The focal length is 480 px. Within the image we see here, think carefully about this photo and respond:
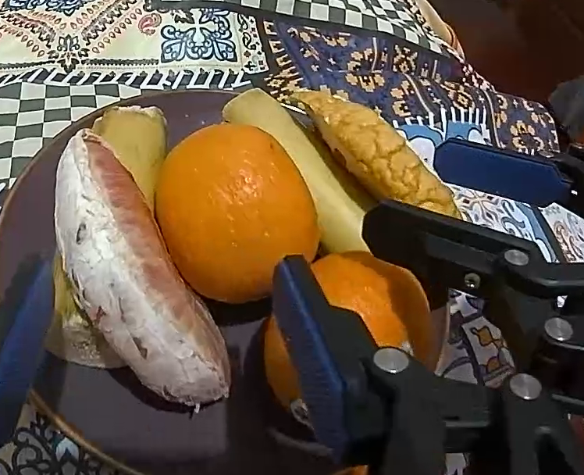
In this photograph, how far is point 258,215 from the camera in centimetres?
15.3

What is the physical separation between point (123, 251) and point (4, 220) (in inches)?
2.90

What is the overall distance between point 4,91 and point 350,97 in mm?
211

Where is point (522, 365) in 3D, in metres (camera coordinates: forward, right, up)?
(0.098, 0.054, -0.031)

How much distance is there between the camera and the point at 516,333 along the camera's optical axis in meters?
0.10

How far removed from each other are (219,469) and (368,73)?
0.26 metres

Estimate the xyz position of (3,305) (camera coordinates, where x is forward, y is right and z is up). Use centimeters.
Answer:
(8.6, -5.8, -1.6)

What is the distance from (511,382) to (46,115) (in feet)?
0.78

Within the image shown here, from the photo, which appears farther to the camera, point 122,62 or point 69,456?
point 122,62

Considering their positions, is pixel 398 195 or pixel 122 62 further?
pixel 122 62

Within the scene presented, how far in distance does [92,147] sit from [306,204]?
0.07 m

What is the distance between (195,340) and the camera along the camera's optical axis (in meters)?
0.14

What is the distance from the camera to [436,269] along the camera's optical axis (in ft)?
0.43

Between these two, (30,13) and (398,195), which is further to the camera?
(30,13)

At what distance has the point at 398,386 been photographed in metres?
0.08

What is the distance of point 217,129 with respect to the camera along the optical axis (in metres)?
0.16

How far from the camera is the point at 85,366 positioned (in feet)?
0.51

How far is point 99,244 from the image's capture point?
127 mm

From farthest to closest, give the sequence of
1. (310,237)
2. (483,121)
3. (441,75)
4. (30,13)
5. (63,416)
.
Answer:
(441,75) → (483,121) → (30,13) → (310,237) → (63,416)

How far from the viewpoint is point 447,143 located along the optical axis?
0.19 metres

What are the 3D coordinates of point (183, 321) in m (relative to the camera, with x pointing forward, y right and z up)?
(0.136, -0.030, -0.025)

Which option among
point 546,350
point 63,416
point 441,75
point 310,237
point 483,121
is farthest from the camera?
point 441,75

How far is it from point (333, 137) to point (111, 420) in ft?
0.45
